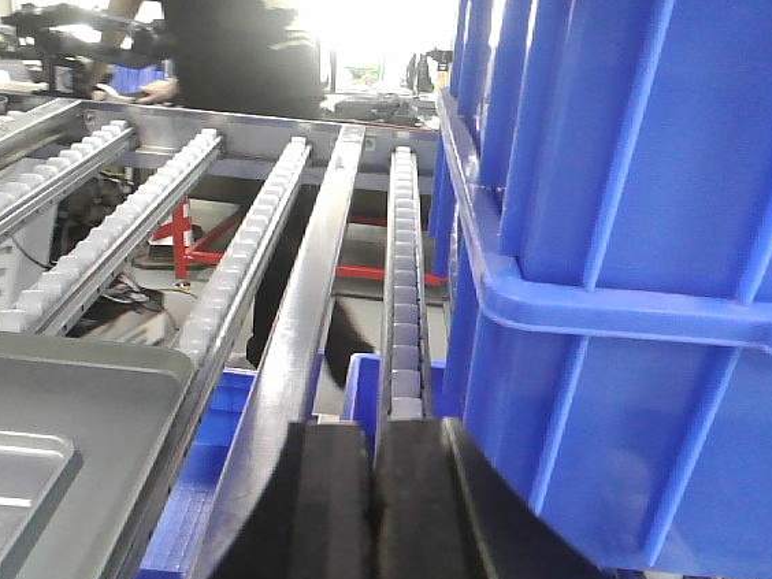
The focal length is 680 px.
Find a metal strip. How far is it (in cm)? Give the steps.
Pixel: (281, 393)
Edge pixels: (261, 367), (314, 385)
Size in pixels = sqrt((314 - 261)**2 + (385 - 367)**2) = 56 px
True size ~ 4.1 cm
Distance from the camera = focal length * true size / size in pixels = 680 * 4.1 / 56 = 49.8 cm
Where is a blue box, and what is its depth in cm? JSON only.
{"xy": [622, 208], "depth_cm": 26.9}
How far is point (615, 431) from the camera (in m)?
0.31
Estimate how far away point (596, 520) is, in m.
0.35
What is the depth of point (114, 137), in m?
1.04
